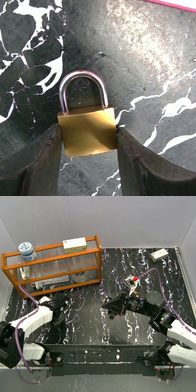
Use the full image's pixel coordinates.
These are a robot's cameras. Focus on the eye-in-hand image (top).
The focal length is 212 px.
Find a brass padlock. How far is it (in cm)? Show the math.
Position in the image: (87, 128)
Opposite edges: (77, 70), (93, 154)
Size in pixels = sqrt((93 - 77)**2 + (154 - 70)**2) = 86 px
Actual size ~ 5.8 cm
Depth = focal length * actual size / size in pixels = 212 * 5.8 / 86 = 14.3 cm
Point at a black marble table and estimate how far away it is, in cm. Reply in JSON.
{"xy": [192, 70], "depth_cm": 13.8}
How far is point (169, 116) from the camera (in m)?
0.151
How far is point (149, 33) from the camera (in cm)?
12.7
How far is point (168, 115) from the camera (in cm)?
15.0
